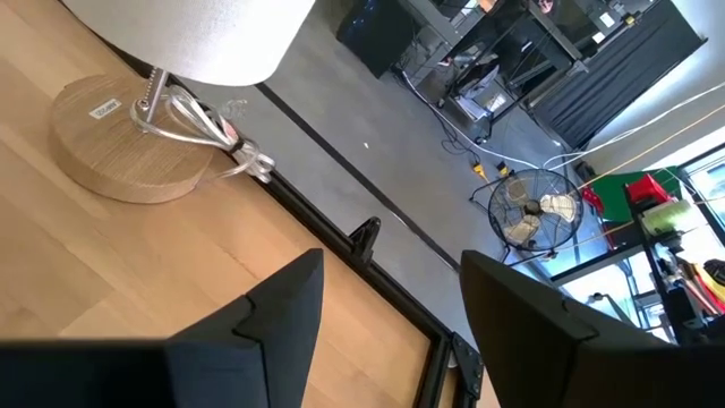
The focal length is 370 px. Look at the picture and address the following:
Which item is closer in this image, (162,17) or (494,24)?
(162,17)

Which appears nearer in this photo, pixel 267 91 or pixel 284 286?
pixel 284 286

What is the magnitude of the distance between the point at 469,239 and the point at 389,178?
68.4 centimetres

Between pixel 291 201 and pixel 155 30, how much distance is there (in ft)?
0.870

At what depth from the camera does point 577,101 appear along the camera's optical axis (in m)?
4.684

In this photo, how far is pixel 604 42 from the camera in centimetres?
251.3

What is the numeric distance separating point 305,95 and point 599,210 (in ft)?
12.018

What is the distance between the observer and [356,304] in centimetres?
44.7

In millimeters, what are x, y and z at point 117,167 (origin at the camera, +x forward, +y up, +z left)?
(327, 31, 218)

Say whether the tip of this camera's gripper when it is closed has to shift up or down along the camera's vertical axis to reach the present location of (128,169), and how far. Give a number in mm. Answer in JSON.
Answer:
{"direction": "up", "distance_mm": 48}

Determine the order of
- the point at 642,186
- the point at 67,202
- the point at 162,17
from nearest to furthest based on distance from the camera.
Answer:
the point at 162,17 → the point at 67,202 → the point at 642,186

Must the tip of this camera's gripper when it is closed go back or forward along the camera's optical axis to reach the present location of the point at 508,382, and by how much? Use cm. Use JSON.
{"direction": "back", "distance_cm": 2.9}

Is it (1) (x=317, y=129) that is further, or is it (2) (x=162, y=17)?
(1) (x=317, y=129)

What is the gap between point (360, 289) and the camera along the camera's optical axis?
18.25 inches

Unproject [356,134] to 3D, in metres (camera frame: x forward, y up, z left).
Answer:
(2.208, 0.403, 0.025)

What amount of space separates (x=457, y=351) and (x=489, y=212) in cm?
220.7

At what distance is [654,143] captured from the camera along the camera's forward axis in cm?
405.9

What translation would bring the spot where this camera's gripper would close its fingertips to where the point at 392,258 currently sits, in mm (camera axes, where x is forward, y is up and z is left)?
(1719, -266, -148)

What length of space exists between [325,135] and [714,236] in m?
3.642

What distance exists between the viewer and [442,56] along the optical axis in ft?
9.305

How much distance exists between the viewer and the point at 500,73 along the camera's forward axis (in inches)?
126.31

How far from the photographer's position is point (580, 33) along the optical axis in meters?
2.739

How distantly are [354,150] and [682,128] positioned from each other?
3.953 meters

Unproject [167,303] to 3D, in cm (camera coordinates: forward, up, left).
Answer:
(32.3, -9.0, 17.1)

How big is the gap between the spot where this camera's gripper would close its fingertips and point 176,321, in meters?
0.285

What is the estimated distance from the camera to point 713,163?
373.9 cm

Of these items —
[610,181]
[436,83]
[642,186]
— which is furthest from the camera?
[610,181]
